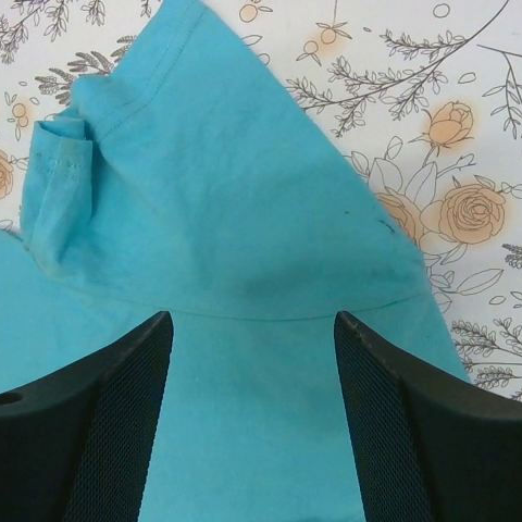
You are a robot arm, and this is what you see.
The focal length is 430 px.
> how much further forward from fingertips to the turquoise cloth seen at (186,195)
About 0.086 m along the axis.
> what sideways move puts the gripper in line with the turquoise cloth?
Close to 0.034 m to the left.
